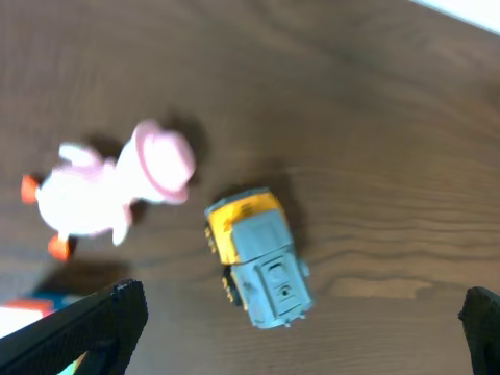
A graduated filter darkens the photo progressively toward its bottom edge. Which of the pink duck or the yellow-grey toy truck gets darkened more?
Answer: the yellow-grey toy truck
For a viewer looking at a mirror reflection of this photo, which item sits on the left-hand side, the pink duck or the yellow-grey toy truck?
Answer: the yellow-grey toy truck
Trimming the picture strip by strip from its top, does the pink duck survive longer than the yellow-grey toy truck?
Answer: no
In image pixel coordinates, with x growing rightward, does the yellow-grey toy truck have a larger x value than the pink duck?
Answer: yes
